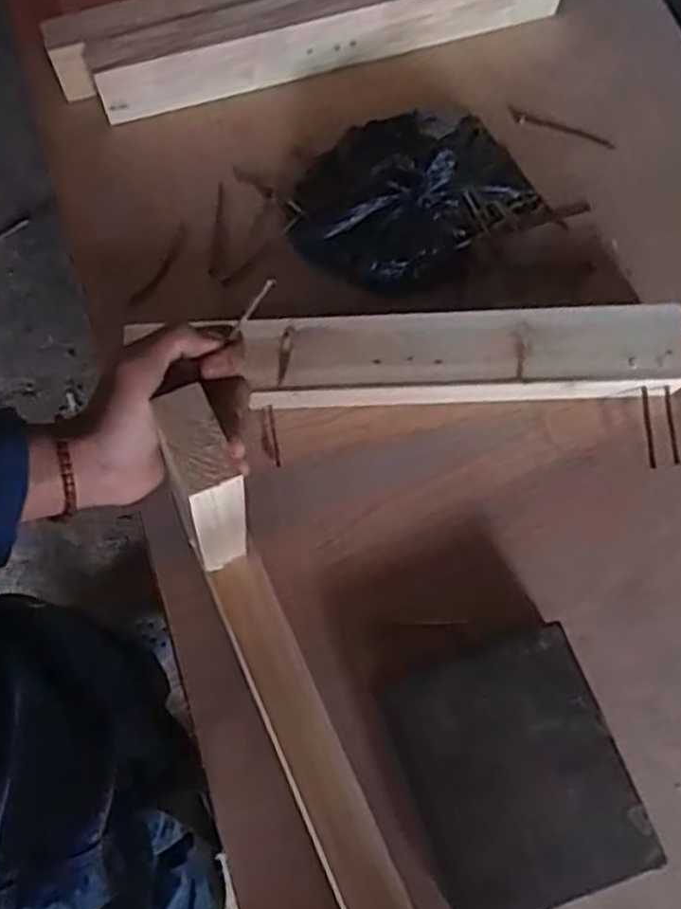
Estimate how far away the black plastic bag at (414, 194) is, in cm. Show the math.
Edges: (312, 265), (486, 127)
Physical size: about 18.5 cm
Size in the image = sqrt((486 - 312)^2 + (265 - 127)^2) = 222 px
Focal length: about 760 px
Depth = focal length * physical size / size in the image = 760 * 18.5 / 222 = 63.3 cm
